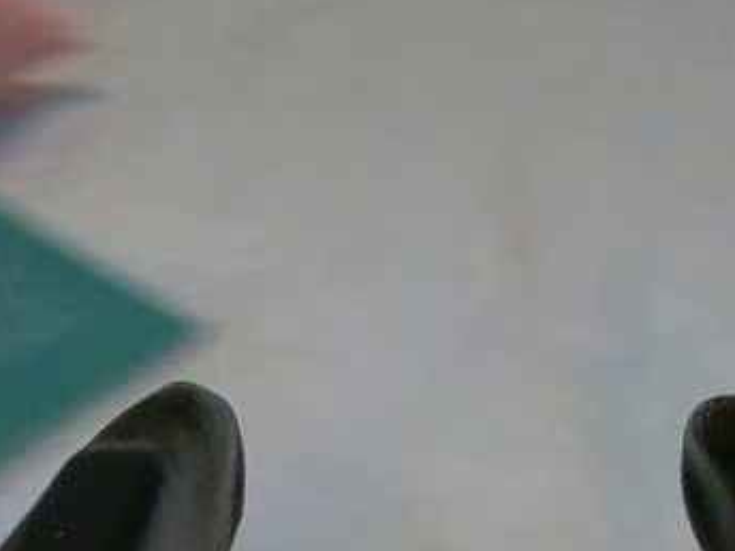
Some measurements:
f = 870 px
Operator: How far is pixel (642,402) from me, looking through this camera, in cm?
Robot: 35 centimeters.
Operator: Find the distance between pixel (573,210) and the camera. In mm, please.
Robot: 482 millimeters.
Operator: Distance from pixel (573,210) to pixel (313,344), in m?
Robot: 0.18 meters.
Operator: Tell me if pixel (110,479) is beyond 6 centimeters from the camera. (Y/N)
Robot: Y.
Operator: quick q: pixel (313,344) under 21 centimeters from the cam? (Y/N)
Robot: N.
